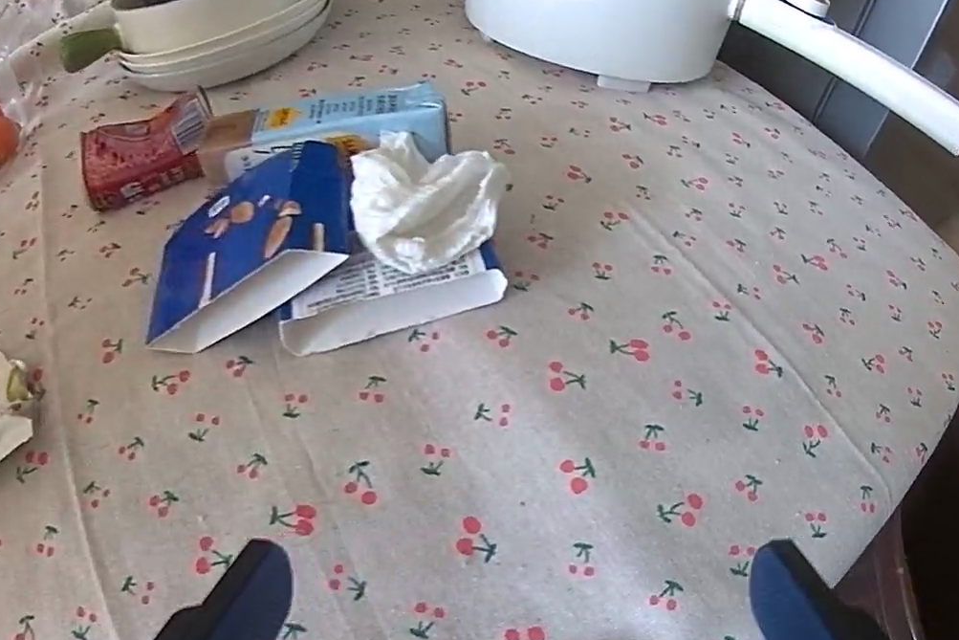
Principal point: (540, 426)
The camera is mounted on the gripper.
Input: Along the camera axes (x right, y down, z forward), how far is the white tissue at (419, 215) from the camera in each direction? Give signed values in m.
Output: -0.037, -0.064, 0.210
